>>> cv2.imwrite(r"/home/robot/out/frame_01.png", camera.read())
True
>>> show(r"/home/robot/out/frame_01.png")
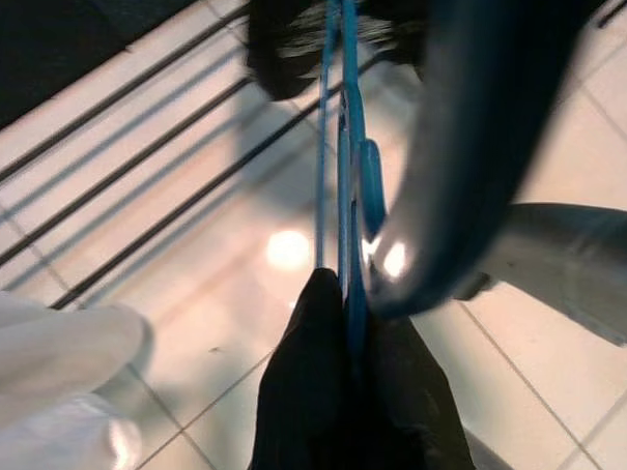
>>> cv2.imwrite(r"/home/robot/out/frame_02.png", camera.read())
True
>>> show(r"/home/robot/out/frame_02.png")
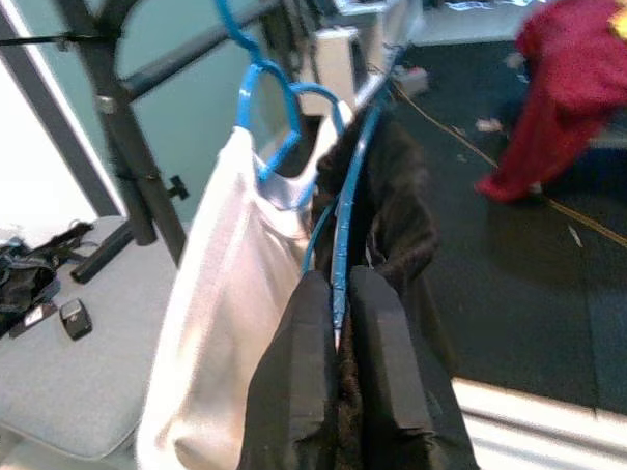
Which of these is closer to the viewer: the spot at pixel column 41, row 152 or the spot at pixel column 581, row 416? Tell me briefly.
The spot at pixel column 581, row 416 sits closer.
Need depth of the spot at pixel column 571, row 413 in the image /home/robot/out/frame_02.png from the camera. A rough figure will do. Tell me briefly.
86 centimeters or so.
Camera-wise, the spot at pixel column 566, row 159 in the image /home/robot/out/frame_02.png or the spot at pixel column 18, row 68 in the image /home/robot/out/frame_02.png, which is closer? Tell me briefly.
The spot at pixel column 18, row 68 in the image /home/robot/out/frame_02.png is nearer.
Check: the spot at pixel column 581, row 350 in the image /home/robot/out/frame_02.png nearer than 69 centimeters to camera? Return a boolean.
false
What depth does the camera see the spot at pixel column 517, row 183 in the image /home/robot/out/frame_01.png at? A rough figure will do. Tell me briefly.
7 centimeters from the camera.
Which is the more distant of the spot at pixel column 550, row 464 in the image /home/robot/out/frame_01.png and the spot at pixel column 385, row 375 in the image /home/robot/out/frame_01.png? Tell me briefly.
The spot at pixel column 550, row 464 in the image /home/robot/out/frame_01.png, by depth.
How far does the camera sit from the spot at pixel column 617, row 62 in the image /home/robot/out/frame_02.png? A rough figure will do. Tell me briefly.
Roughly 109 centimeters.
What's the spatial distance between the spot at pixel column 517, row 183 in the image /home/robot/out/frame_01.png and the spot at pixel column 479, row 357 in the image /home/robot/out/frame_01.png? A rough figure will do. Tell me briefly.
Roughly 89 centimeters.
